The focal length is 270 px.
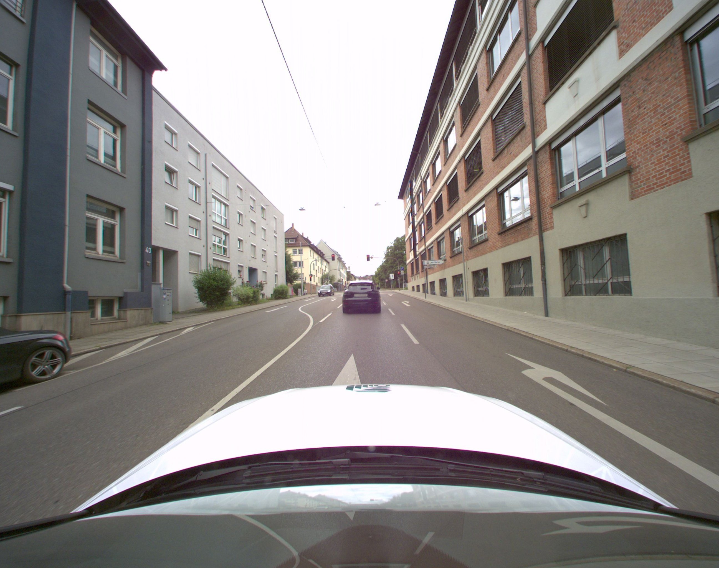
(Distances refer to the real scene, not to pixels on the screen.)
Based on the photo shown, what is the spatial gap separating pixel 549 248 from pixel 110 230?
18.7 metres

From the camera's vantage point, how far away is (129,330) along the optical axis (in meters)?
11.1

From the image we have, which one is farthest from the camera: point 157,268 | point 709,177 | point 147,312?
point 157,268

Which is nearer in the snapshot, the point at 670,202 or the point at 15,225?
the point at 670,202

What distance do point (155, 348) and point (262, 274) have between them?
26561mm

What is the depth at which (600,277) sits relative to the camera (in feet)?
25.6

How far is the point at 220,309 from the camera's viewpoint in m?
18.8

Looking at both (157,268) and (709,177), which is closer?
(709,177)

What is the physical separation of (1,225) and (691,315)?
19.2 m

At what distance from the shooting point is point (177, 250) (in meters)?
18.6

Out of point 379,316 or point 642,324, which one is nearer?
point 642,324

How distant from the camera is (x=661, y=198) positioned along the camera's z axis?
5.88 metres

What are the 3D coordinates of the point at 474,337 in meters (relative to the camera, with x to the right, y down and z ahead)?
(2.95, 1.47, 7.23)

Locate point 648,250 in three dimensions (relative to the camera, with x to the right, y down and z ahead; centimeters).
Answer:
(656, -73, 622)

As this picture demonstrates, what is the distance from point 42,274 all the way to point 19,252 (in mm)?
784

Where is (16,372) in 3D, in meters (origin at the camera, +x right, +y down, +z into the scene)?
(-6.07, 1.54, 4.69)

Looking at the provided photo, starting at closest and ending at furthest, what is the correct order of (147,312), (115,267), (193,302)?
(115,267) → (147,312) → (193,302)

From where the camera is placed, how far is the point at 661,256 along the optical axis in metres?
5.93

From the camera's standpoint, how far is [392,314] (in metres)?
12.8

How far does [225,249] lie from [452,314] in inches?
868

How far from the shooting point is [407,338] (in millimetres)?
7268

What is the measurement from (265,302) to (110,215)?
48.7 ft

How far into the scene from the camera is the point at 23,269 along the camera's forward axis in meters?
8.14
